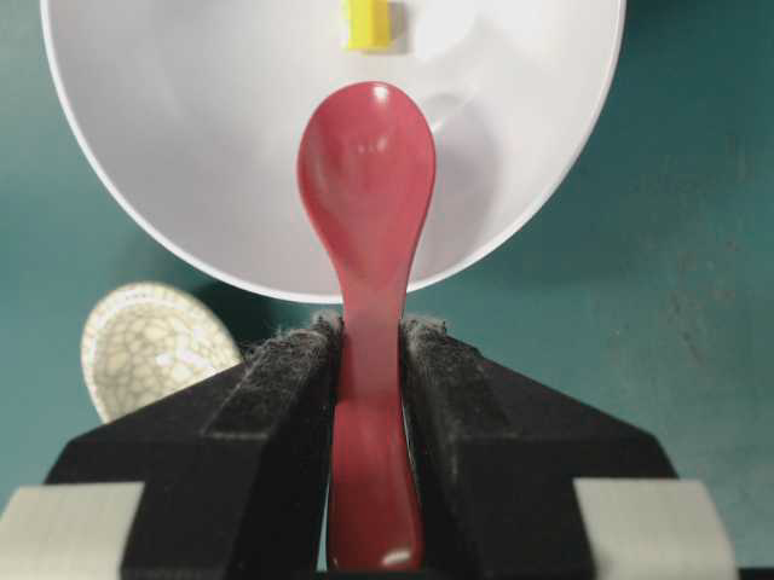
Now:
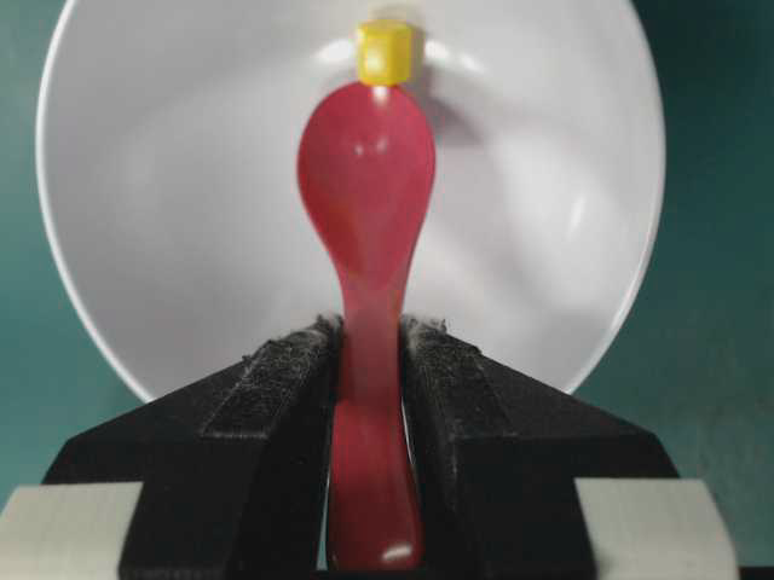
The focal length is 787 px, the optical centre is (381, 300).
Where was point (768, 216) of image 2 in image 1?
[763, 43]
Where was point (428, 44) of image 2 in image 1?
out of view
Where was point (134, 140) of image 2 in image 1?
out of view
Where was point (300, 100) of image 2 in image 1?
out of view
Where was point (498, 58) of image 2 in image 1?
out of view
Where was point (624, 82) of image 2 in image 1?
out of view
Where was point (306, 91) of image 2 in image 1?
out of view
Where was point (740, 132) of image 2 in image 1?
out of view
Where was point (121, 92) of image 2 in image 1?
out of view
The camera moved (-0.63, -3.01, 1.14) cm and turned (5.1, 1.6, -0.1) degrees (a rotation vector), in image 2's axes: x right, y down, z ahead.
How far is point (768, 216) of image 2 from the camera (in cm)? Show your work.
In image 1: (763, 43)
Lens distortion: small
Corrected for the turn = (763, 43) rotated by (-5.1, -1.6, 0.1) degrees = (728, 122)
Parallax in y = 122 - 216 = -94 px
Pixels from centre = 122 - 300 = -178 px
Depth = (focal length * move down - pixels from centre * move ahead) / parallax = (787 * (-3.01) - (-178) * 1.14) / (-94) = (-2368.87 - (-202.92)) / (-94) = -2165.95 / (-94) = 23.0 cm
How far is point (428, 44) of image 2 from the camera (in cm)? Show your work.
In image 1: out of view, so can't triangulate
Depth by eye: about 22.0 cm
